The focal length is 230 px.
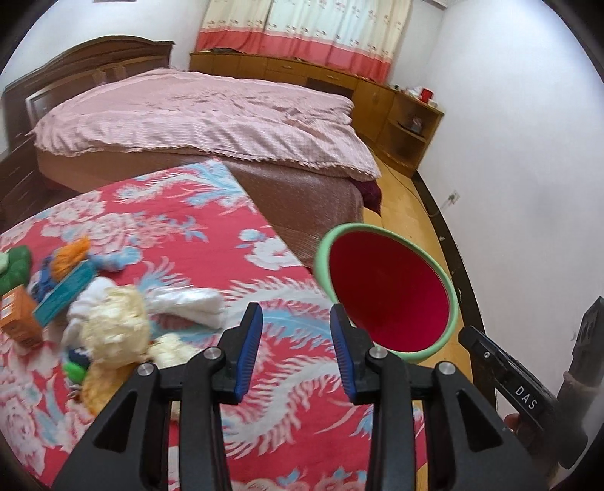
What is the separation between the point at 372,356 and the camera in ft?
0.243

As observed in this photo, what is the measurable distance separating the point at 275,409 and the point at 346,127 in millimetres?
830

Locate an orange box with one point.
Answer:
(19, 321)

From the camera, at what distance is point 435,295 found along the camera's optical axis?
356mm

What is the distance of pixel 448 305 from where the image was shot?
1.033 ft

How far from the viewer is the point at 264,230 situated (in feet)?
0.994

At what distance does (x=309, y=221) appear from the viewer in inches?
28.15

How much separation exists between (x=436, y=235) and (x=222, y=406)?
5.733ft

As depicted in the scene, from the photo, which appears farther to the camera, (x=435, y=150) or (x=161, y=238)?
(x=435, y=150)

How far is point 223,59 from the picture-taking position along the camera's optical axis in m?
2.127

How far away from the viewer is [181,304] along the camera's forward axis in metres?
0.177

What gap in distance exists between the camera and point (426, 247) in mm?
1361

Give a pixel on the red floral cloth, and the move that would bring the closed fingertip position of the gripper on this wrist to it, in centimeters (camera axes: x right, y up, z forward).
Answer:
(181, 226), offset (-15.4, 6.6, 14.5)

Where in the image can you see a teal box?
(63,291)

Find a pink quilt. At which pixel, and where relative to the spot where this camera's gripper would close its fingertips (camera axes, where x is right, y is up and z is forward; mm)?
(211, 117), offset (-321, 523, 581)

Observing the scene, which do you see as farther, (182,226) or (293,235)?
(293,235)

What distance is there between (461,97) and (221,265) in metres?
2.266

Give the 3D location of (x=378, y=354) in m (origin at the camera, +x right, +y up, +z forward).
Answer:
(0.029, -0.038, 0.075)

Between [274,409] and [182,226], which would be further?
[182,226]

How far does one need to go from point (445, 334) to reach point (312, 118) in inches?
35.66

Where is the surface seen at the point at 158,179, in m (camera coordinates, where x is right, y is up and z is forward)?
(-0.243, 0.121, 0.334)
